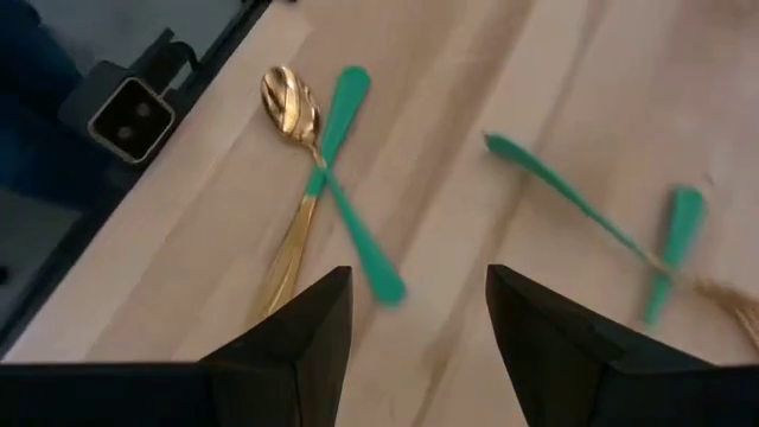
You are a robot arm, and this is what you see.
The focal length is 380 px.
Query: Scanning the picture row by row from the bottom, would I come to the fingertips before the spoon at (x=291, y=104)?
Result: Yes.
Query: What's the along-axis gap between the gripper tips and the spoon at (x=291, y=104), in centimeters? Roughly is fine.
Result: 16 centimeters.
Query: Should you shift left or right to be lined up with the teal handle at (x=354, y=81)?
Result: Left.
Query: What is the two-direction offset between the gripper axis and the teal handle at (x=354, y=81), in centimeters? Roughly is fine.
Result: Left by 3 centimeters; up by 5 centimeters.
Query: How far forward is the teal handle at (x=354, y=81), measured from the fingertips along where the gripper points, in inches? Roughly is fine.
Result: 7 inches.
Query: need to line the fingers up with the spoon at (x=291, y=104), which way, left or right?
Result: Left.
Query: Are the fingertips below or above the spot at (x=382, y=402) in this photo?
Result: Above.
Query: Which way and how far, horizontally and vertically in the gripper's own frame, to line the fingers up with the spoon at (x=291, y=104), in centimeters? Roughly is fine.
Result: Left by 7 centimeters; up by 4 centimeters.
